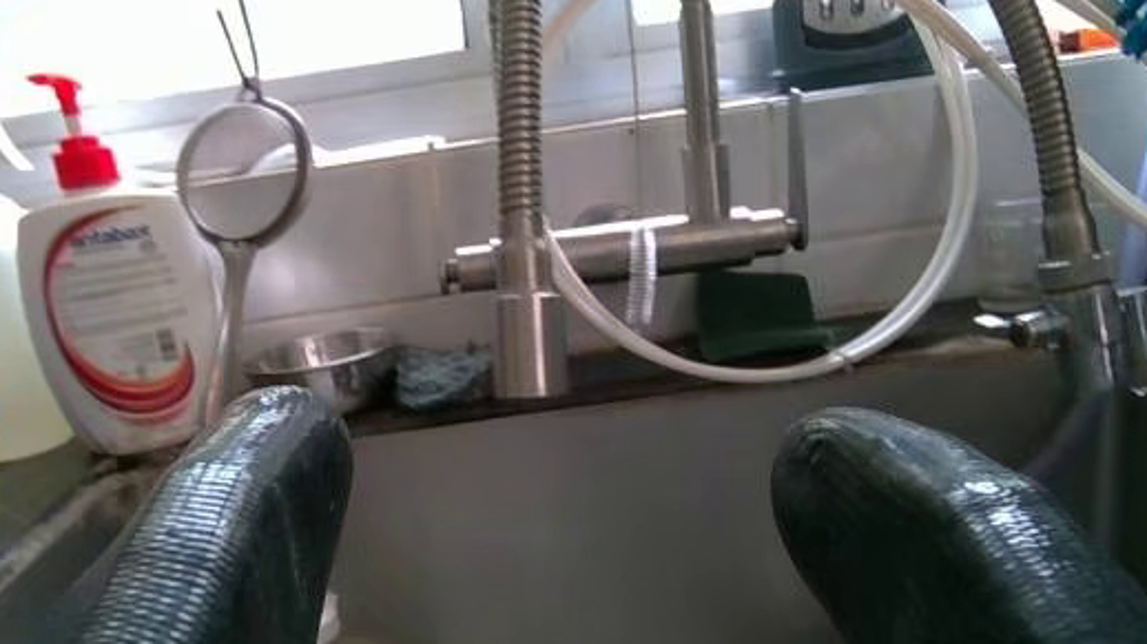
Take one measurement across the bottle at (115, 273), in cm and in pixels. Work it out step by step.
Real size ≈ 15.9 cm
Endpoints: (94, 136), (142, 449)
Size in the image = √((142 - 94)² + (449 - 136)²) = 317 px
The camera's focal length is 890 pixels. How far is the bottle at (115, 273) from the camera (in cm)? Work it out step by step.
Depth = focal length × real size / size in the image = 890 × 15.9 / 317 = 44.6 cm
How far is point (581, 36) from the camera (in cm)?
48.6
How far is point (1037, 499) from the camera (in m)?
0.069
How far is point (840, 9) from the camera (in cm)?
51.1
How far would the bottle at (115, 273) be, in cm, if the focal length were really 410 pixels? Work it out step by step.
Depth = focal length × real size / size in the image = 410 × 15.9 / 317 = 20.6 cm
